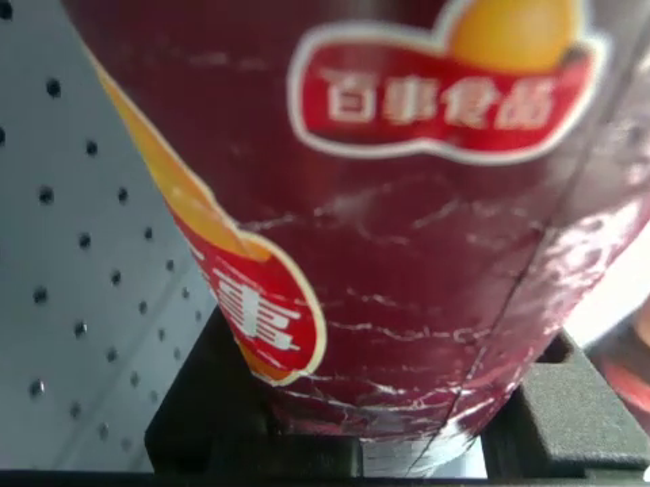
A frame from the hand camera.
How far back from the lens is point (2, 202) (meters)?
0.136
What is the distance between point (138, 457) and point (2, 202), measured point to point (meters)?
0.150
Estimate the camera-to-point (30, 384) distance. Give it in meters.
0.159
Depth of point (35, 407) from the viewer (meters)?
0.161
